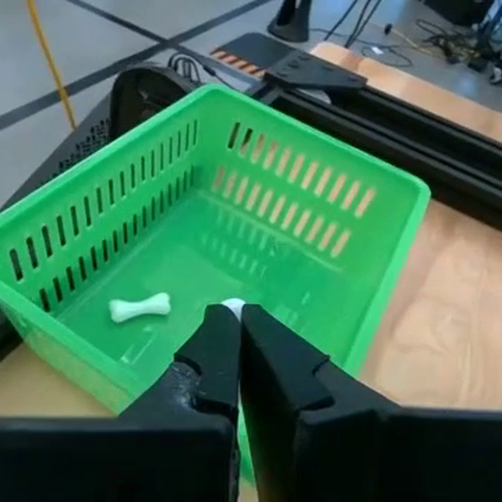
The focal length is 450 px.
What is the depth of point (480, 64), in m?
2.763
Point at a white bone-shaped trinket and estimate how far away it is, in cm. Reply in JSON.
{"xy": [140, 307], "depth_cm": 18.5}
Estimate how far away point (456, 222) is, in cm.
26.6
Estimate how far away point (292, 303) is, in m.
0.204
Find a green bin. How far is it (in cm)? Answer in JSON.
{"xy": [198, 222], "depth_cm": 22.8}
